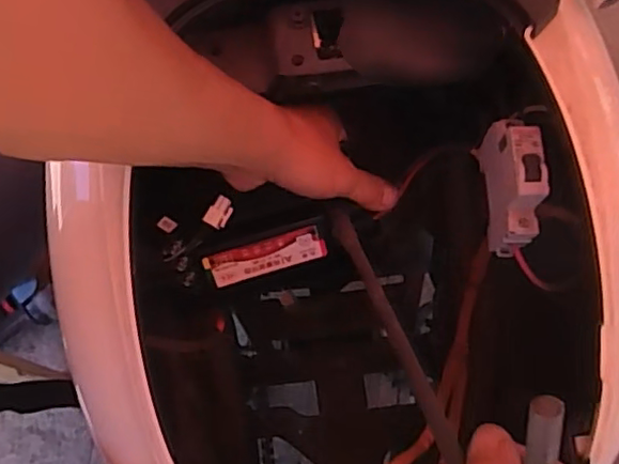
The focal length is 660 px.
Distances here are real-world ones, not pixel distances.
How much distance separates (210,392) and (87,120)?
1.403 feet

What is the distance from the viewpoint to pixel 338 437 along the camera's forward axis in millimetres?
683

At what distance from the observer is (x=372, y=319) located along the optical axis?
77.1 centimetres

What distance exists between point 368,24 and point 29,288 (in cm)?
76.6

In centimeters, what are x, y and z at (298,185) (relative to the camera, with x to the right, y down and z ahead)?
(-0.7, -2.9, 41.3)

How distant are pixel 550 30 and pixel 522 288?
23.5cm

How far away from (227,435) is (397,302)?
251 millimetres

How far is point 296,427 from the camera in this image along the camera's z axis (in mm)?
695

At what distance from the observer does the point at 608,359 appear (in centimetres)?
35.6

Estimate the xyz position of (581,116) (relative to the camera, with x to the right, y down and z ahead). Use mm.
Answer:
(151, -64, 372)

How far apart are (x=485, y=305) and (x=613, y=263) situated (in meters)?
0.198

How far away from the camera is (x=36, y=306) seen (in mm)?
965

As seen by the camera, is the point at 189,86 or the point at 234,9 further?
the point at 234,9

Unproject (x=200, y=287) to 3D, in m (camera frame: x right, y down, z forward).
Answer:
(-0.123, 0.062, 0.742)

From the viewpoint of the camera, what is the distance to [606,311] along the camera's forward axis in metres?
0.358

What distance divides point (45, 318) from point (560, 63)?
2.715 ft

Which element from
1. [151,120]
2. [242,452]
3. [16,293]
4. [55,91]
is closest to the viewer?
[55,91]

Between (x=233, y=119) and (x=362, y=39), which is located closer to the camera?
(x=233, y=119)

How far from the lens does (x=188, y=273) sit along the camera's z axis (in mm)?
461

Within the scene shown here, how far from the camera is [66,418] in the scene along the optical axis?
3.130 feet

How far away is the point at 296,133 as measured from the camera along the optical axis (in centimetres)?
39.6

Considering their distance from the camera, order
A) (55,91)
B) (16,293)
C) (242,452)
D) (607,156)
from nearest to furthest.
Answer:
(55,91), (607,156), (242,452), (16,293)

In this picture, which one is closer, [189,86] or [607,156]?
[189,86]
